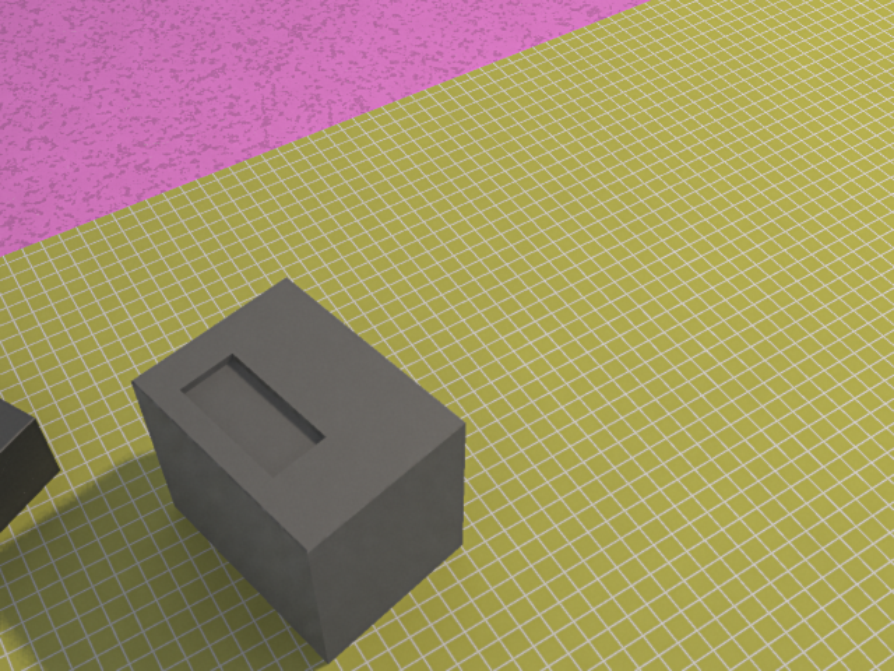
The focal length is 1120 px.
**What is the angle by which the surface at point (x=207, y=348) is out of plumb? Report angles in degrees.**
90 degrees

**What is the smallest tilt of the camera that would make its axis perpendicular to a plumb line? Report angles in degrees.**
50 degrees

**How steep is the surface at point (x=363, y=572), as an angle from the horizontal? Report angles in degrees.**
90 degrees

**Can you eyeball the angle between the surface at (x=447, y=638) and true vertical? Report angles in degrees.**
90 degrees

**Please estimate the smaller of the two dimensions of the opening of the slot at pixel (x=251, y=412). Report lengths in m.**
0.022m

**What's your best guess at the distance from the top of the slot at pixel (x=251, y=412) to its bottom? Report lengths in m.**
0.003m

